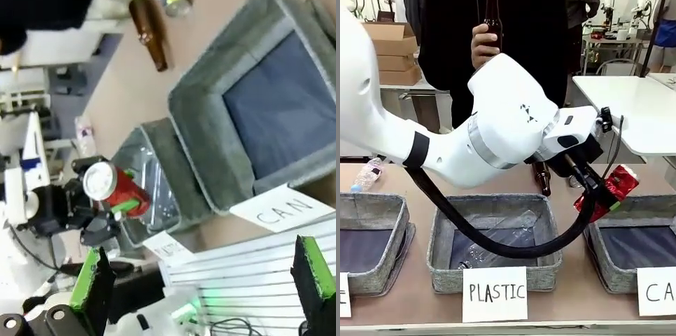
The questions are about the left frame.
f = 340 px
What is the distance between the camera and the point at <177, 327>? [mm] 1016 millimetres.
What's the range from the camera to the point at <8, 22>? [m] 0.788 metres.
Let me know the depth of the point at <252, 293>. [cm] 81.8 centimetres.
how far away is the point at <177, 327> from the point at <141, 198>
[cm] 71.6 centimetres.
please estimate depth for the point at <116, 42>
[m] 2.865 metres.
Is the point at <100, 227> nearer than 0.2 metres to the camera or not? No.
